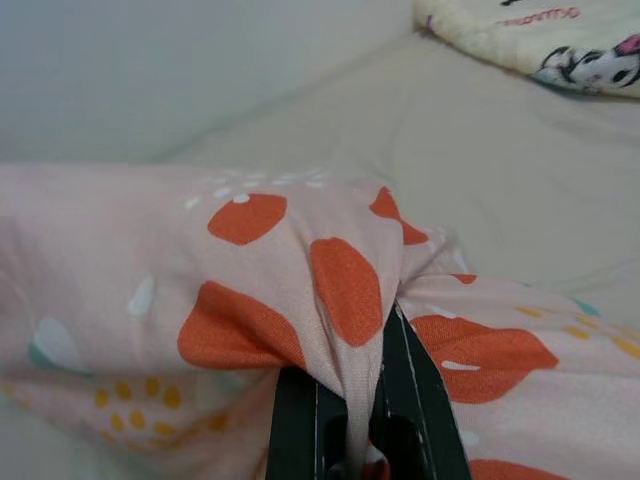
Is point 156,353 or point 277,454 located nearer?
point 277,454

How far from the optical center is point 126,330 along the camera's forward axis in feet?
0.361

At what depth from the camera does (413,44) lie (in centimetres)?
95.2

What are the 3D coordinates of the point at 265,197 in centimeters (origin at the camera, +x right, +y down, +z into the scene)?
(-1.7, -1.2, 11.9)

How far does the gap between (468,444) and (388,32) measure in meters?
1.024

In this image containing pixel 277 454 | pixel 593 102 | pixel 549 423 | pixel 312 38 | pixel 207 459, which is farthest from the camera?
pixel 312 38

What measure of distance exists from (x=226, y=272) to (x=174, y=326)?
0.74 inches

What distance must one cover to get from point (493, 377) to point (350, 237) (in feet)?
0.153

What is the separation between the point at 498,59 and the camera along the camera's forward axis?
0.799 metres

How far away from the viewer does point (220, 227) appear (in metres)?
0.111

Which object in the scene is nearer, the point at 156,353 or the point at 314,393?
the point at 314,393

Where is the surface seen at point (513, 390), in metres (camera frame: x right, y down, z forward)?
(0.043, 0.035, 0.092)

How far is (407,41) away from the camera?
966 mm

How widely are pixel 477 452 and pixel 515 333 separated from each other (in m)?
0.037

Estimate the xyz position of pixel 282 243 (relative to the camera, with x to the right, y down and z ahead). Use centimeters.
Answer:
(-0.9, 0.1, 9.6)

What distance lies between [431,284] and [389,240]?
35 millimetres

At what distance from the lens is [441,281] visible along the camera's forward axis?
135mm

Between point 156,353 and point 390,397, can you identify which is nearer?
point 390,397

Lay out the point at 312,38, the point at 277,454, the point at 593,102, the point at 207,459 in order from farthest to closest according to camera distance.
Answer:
the point at 312,38 → the point at 593,102 → the point at 207,459 → the point at 277,454

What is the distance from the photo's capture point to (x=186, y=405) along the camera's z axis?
12.0 centimetres

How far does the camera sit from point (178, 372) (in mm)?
101

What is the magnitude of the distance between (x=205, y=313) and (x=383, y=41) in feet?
3.294

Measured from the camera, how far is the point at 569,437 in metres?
0.084
